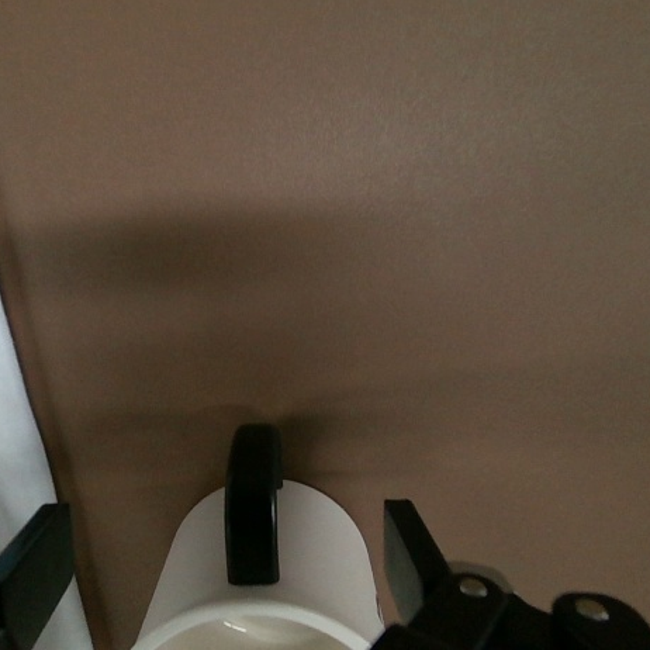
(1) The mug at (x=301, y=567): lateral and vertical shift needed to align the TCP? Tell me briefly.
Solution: 2.4cm right and 2.9cm down, roughly.
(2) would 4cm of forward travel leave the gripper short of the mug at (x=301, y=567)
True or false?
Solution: false
